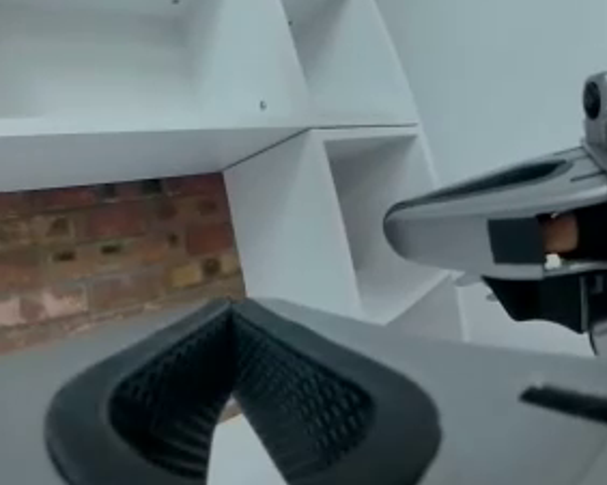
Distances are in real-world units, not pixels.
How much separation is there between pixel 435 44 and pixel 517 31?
221 mm

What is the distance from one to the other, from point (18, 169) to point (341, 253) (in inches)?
14.46

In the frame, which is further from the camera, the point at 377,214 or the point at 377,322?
the point at 377,214

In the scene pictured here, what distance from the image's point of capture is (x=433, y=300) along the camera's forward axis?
0.623 meters

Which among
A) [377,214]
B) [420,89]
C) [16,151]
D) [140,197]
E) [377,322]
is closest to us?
[16,151]

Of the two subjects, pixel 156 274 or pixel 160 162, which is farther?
pixel 156 274

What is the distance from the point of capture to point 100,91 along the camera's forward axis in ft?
1.336

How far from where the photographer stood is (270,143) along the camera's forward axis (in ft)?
1.331

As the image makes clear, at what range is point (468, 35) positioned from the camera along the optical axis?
0.715 metres

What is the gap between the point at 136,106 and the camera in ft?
1.479

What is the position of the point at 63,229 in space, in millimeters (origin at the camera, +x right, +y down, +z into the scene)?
(-372, 0, 432)

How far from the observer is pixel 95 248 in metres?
0.468

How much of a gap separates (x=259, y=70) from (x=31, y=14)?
1.315ft

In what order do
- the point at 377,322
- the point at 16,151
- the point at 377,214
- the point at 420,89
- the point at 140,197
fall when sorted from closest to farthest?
the point at 16,151 → the point at 377,322 → the point at 140,197 → the point at 377,214 → the point at 420,89

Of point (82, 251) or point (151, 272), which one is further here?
point (151, 272)

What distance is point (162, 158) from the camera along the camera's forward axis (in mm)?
351

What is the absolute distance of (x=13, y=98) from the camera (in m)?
0.319

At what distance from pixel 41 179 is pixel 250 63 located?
32.0 centimetres

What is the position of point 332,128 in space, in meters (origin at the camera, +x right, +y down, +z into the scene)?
(0.040, -0.141, 0.398)

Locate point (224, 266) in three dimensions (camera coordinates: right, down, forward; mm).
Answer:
(-149, 49, 631)

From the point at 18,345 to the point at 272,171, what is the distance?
1.536 ft

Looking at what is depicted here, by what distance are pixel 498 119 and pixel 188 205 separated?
76.1 centimetres

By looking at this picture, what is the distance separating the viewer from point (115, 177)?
15.80 inches
